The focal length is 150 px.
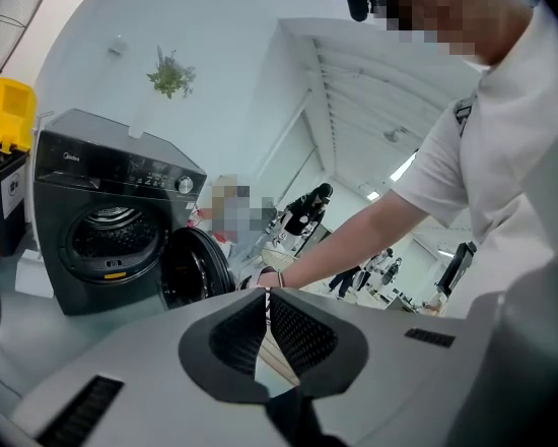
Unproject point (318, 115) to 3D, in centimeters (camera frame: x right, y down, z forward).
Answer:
(76.2, -201.4, 247.2)

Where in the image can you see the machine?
(95,231)

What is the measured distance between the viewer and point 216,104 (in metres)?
1.02

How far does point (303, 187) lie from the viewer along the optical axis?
4.59 metres

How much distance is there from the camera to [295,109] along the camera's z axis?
191.0cm

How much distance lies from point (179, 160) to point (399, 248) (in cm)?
661.3

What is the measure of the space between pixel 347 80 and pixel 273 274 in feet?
7.96

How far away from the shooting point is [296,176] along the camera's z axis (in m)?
3.60

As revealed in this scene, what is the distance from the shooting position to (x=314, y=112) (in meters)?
2.37

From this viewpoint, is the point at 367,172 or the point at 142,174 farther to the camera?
the point at 367,172

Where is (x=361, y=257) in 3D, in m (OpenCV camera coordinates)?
(0.196, 0.082, 0.341)

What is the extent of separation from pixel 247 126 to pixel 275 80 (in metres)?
0.62

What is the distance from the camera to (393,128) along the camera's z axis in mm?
1769

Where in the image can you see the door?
(193,268)

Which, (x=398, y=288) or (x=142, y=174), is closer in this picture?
(x=142, y=174)

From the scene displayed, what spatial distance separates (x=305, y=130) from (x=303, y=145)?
362 millimetres

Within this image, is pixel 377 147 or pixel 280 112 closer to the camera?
pixel 280 112

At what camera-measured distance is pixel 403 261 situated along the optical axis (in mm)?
4753

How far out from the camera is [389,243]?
326 mm
